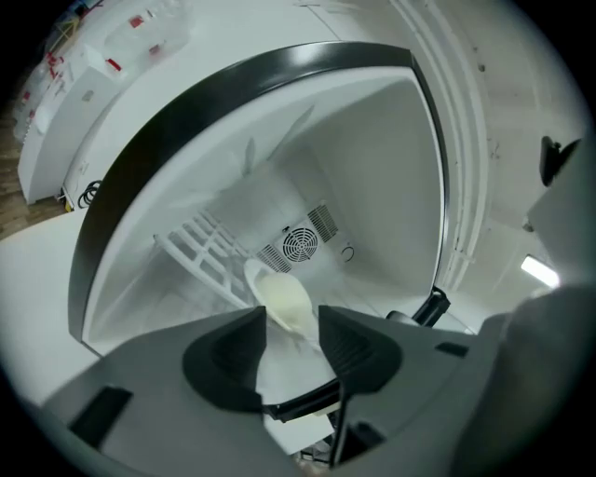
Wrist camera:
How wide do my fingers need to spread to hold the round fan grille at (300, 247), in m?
About 0.081 meters
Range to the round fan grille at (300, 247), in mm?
About 299 millimeters
